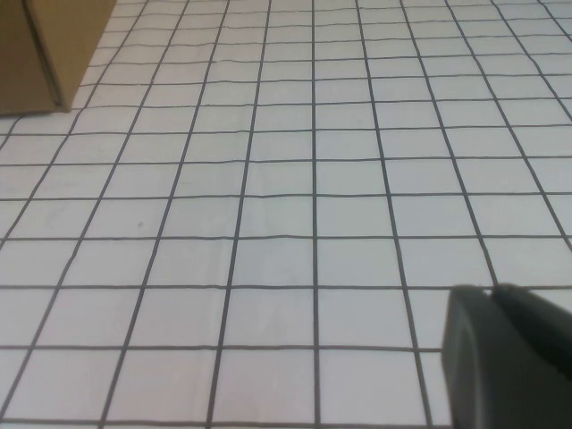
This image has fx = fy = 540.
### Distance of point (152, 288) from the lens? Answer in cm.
30 centimetres.

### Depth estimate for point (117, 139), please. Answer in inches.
Estimated at 16 inches.

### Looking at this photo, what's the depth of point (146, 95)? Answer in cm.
46 centimetres.

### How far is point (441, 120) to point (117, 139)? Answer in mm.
Approximately 246 millimetres.

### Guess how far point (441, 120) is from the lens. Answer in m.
About 0.41 metres.

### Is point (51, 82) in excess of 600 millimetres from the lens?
Nope.

